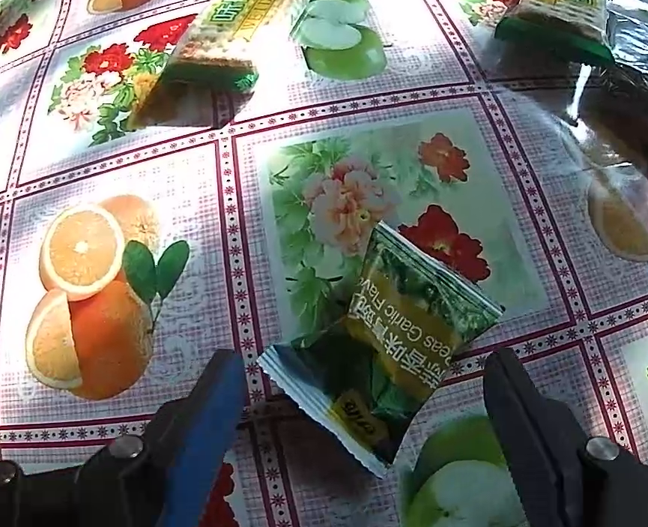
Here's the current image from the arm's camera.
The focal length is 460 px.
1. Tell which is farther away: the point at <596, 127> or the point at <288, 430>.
the point at <596, 127>
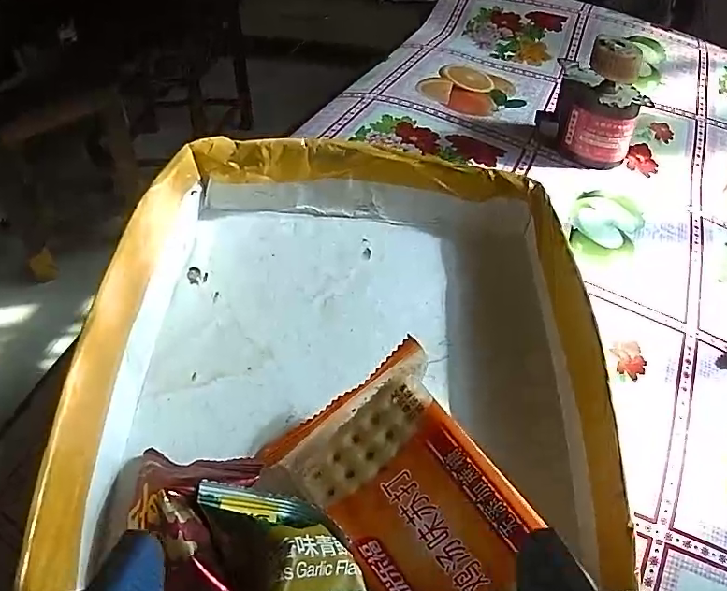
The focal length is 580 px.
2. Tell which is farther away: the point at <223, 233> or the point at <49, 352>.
the point at <49, 352>
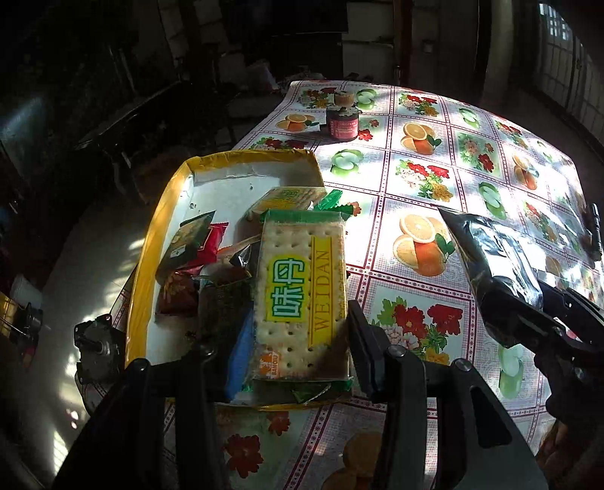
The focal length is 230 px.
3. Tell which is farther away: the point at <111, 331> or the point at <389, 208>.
the point at <389, 208>
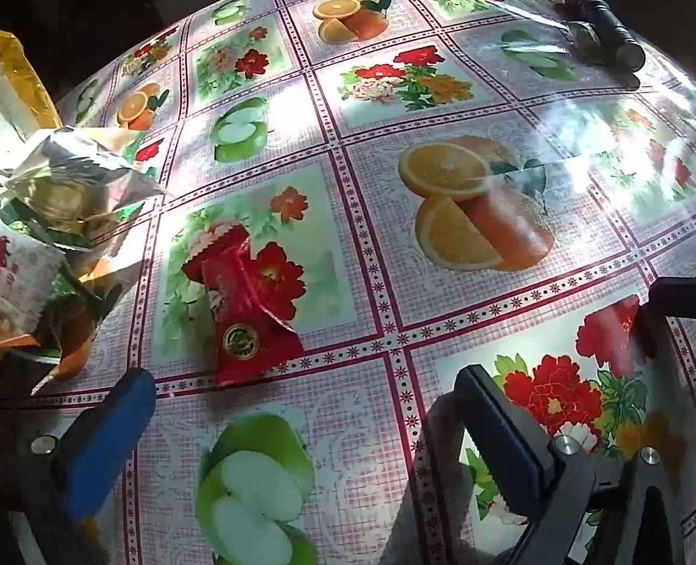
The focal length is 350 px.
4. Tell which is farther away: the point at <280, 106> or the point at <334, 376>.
the point at <280, 106>
